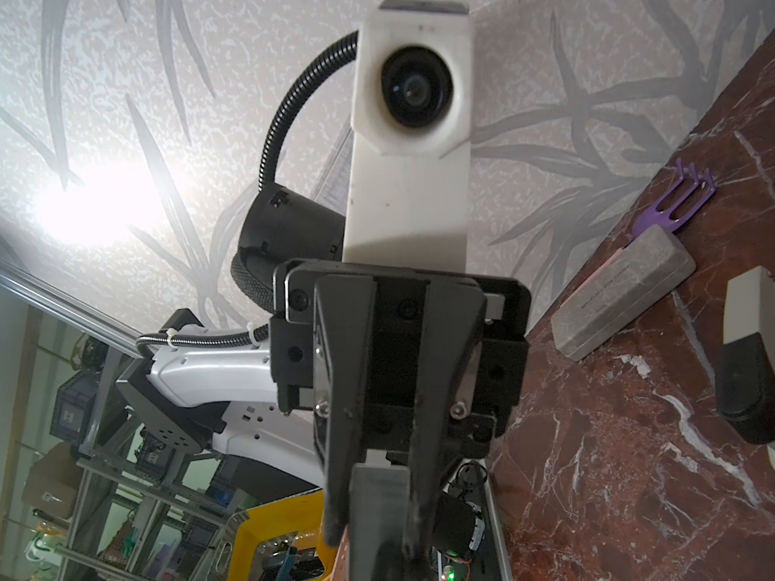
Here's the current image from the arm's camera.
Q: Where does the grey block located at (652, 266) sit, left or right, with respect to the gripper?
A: right
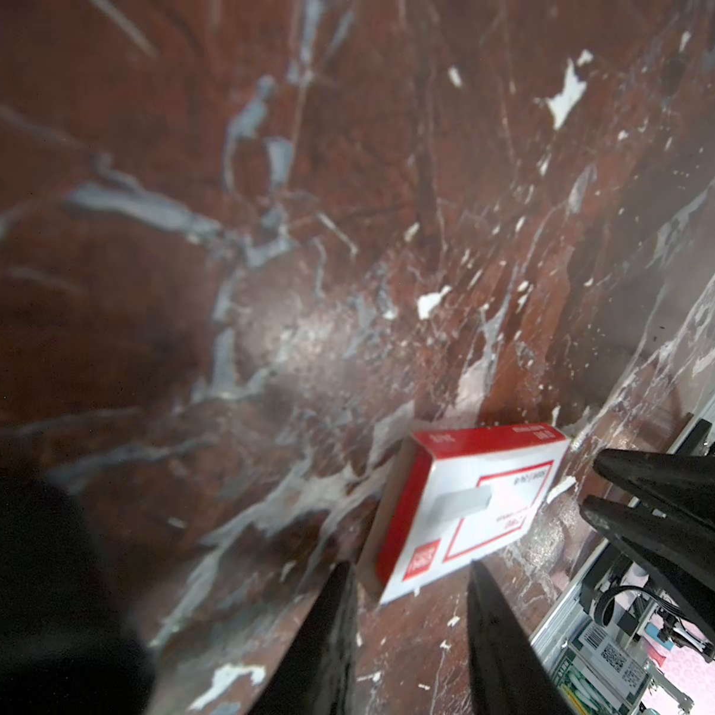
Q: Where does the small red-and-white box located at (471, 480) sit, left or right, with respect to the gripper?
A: right
